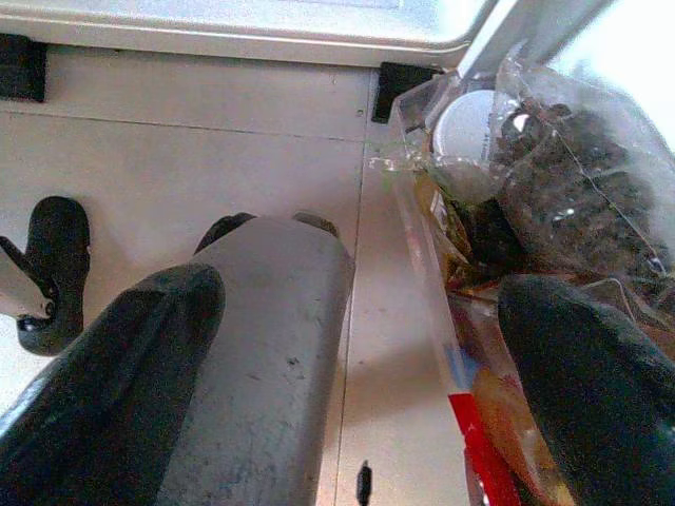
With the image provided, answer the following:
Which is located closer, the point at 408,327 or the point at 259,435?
the point at 259,435

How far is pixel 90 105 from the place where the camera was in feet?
1.760

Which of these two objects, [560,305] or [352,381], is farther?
[352,381]

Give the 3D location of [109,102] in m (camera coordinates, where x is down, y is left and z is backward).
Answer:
(-0.184, 0.289, -0.536)

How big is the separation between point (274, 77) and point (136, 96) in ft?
0.577

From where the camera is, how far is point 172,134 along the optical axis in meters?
0.539

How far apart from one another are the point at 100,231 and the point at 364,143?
0.356 m

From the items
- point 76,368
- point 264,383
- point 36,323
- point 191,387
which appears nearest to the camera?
point 76,368

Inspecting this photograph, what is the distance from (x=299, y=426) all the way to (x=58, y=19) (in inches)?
21.12

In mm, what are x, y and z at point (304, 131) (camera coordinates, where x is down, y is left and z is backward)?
(-148, 43, -540)

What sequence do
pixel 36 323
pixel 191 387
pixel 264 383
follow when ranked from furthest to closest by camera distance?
1. pixel 36 323
2. pixel 264 383
3. pixel 191 387

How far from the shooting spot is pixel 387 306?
0.547 meters

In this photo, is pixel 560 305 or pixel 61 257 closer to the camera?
pixel 560 305

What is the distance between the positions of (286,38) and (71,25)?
23.5 cm

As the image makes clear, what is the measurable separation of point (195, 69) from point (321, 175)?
206 millimetres

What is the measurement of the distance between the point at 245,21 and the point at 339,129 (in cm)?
16.2

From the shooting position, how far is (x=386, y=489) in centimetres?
55.0

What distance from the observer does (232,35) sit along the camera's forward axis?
45.4cm

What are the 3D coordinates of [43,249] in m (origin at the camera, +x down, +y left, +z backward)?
(0.001, 0.350, -0.506)

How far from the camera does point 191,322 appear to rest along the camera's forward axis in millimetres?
84

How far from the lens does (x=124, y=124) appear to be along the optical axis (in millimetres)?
538

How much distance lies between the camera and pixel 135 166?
54.2cm

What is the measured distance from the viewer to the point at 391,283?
546mm
